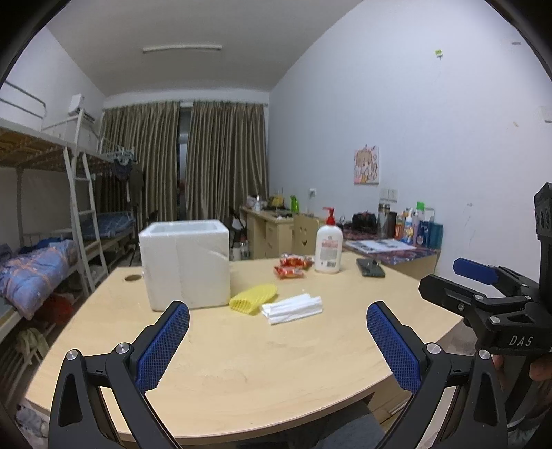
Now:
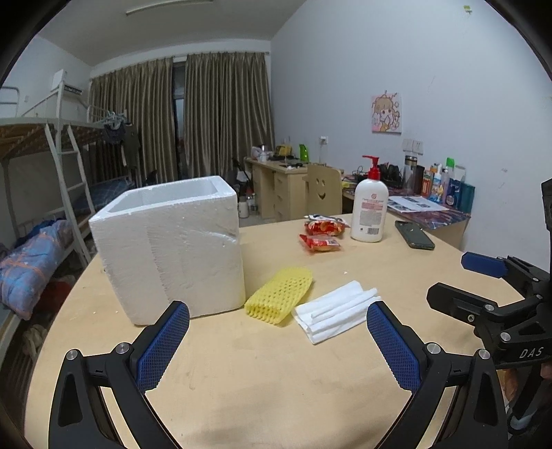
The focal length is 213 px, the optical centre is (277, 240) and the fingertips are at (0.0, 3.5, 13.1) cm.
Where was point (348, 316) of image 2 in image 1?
[295, 310]
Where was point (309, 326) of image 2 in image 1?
[269, 313]
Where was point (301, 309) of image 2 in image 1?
[265, 306]
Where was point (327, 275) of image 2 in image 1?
[289, 291]
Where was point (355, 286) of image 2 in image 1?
[306, 295]
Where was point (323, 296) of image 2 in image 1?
[281, 300]
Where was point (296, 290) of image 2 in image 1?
[263, 295]
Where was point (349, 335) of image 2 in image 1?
[296, 323]
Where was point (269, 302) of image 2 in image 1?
[245, 298]
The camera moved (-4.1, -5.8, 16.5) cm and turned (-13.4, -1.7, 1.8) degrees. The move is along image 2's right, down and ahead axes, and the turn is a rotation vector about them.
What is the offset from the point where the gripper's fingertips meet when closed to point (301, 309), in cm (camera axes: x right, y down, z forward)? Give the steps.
Same point in image 1: (265, 306)
Lens distortion: small
Corrected for the turn = (265, 306) rotated by (13.4, 1.7, -1.8) degrees = (273, 254)
Parallax in y = 254 - 309 = -55 px
Pixels from centre = 254 - 240 = 14 px
Depth = (focal length * move down - pixels from centre * move ahead) / parallax = (213 * (-5.8) - 14 * 16.5) / (-55) = (-1235.4 - 231) / (-55) = -1466.4 / (-55) = 26.7 cm
Right of the camera ~ 3.1 cm
Down from the camera ~ 9.1 cm
From the fingertips = (right, down, depth) - fingertips = (3.1, 9.1, 26.7) - (0.0, 3.5, 13.1) = (3.1, 5.6, 13.6) cm
If I closed now, would that point be between the fingertips? no
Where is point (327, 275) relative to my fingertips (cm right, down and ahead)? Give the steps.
Same point in image 1: (289, 291)
Lens distortion: small
Corrected for the turn = (289, 291) rotated by (13.4, 1.7, -1.8) degrees = (296, 240)
Parallax in y = 240 - 275 = -35 px
Pixels from centre = 240 - 240 = 0 px
Depth = (focal length * move down - pixels from centre * move ahead) / parallax = (213 * (-5.8) - 0 * 16.5) / (-35) = (-1235.4 - 0) / (-35) = -1235.4 / (-35) = 35.3 cm
Right of the camera ~ 8.6 cm
Down from the camera ~ 5.9 cm
From the fingertips = (right, down, depth) - fingertips = (8.6, 5.9, 35.3) - (0.0, 3.5, 13.1) = (8.6, 2.4, 22.2) cm
If I closed now, would that point be between the fingertips? no
